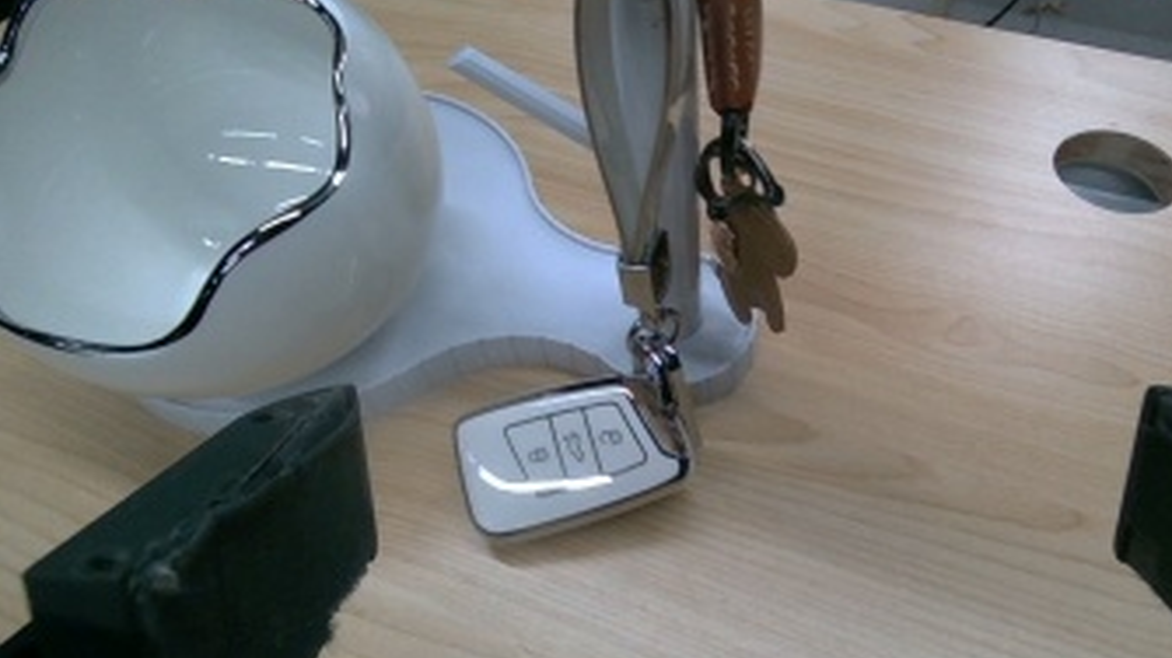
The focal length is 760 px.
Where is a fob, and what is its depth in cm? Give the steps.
Pixel: (575, 449)
Endpoints: (463, 483), (683, 428)
Apparent span = sqrt((683 - 463)^2 + (483 - 428)^2) = 227 px
Physical span ≈ 6.6 cm
Depth = focal length * physical span / apparent span = 760 * 6.6 / 227 = 22.1 cm
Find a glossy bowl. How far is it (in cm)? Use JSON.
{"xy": [190, 155], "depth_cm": 25.7}
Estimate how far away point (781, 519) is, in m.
0.23
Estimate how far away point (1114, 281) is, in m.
0.28
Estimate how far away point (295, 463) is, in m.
0.07
